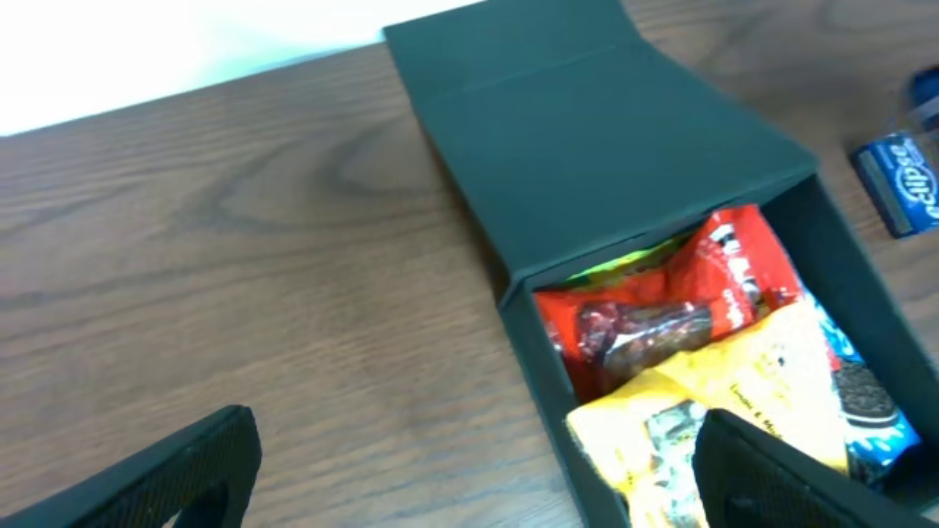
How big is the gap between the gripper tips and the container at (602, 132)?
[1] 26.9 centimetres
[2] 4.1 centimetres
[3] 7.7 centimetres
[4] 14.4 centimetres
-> 1
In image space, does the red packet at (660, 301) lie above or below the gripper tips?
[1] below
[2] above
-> 2
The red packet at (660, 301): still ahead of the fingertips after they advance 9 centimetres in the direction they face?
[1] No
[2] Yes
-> 2
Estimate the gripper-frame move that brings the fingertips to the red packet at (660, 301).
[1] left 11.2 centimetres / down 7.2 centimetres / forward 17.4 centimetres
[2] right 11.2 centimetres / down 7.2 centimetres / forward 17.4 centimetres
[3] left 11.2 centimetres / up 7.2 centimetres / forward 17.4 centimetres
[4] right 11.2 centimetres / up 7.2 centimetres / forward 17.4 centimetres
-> 2
